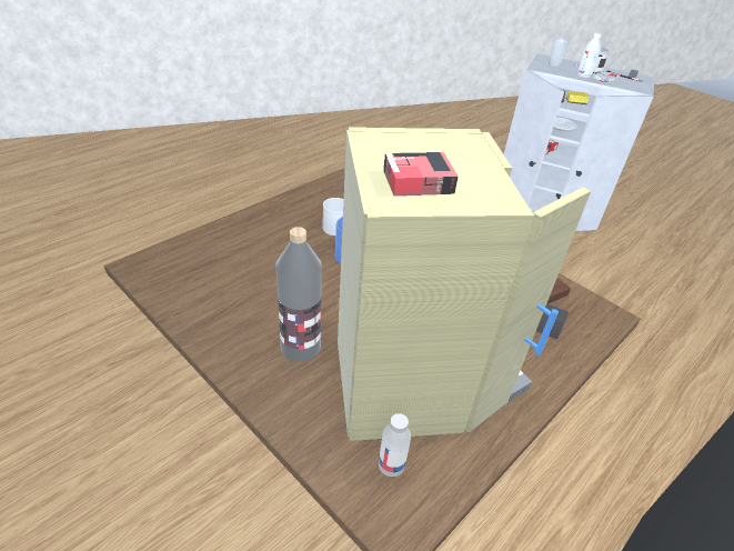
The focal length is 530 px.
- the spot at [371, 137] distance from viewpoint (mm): 847
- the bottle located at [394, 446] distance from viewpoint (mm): 881
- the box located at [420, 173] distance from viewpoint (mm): 707
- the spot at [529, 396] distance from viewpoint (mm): 1103
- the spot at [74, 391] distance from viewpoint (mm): 1815
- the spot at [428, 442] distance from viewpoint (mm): 1001
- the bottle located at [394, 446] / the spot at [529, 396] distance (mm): 371
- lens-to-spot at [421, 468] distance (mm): 959
